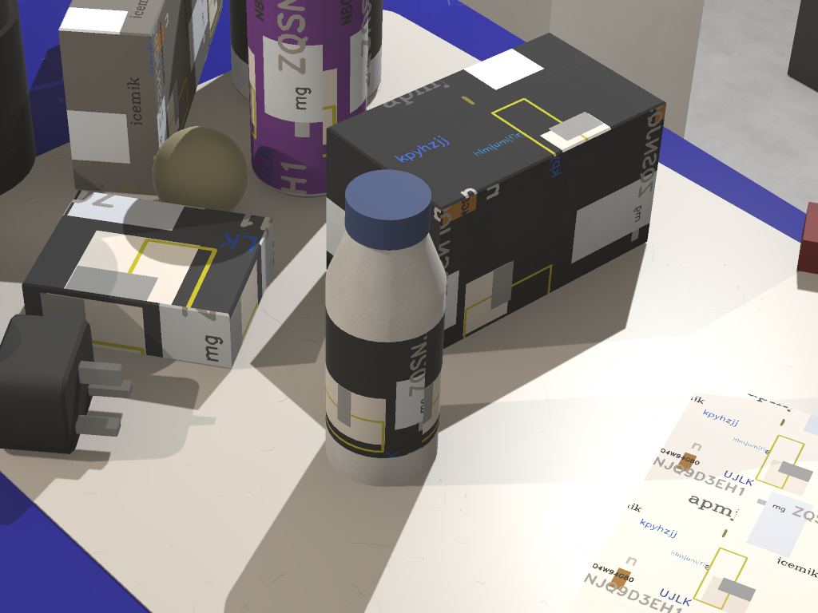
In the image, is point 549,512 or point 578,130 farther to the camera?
point 578,130

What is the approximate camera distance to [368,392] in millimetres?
664

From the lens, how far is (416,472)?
0.695m

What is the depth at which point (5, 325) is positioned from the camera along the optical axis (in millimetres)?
760

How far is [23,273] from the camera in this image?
78.7 centimetres

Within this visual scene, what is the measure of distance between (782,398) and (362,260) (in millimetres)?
203

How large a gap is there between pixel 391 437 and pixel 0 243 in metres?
0.227

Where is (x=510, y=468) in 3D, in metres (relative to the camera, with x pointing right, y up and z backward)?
(0.039, -0.062, -0.703)

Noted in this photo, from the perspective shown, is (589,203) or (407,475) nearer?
(407,475)

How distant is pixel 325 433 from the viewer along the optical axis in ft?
2.346

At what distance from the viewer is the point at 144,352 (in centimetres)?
74.6

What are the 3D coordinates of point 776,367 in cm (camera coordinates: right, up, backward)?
(15.1, -2.5, -75.4)

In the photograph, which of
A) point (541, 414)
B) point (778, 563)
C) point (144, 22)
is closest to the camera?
point (778, 563)

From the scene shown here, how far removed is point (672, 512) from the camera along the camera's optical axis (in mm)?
687

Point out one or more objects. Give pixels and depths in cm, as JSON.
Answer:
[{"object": "ball", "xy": [201, 169], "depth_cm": 79.0}, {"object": "bottle", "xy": [384, 333], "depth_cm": 64.5}]

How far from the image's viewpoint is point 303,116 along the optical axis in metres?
0.803

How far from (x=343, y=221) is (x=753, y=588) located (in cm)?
23.2

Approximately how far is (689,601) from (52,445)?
0.245 metres
